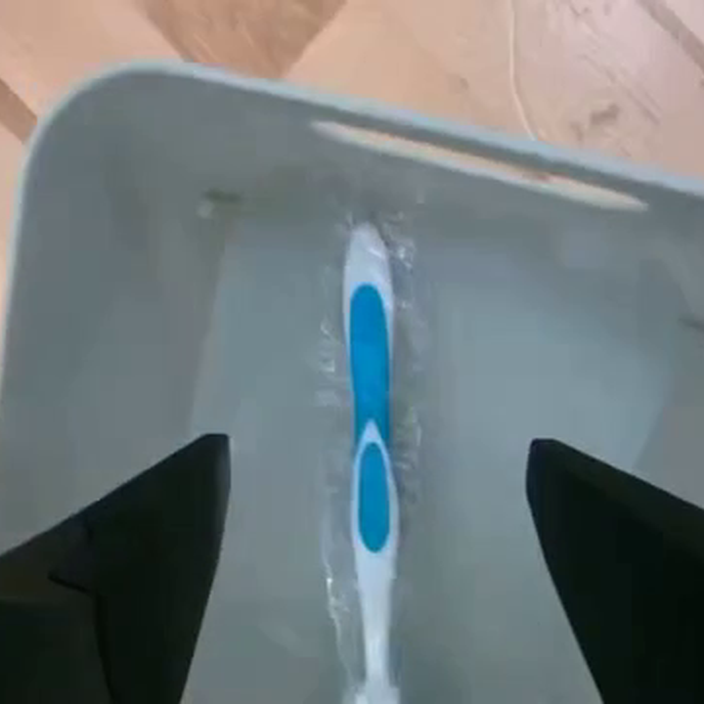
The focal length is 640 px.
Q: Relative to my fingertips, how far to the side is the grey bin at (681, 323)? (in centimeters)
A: 7.9 centimeters to the right to line up with the grey bin at (681, 323).
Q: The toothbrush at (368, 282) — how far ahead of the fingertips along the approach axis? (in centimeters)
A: Something like 7.0 centimeters.
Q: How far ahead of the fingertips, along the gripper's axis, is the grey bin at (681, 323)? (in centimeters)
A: Approx. 5.5 centimeters.
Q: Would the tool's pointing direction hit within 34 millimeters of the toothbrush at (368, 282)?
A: yep
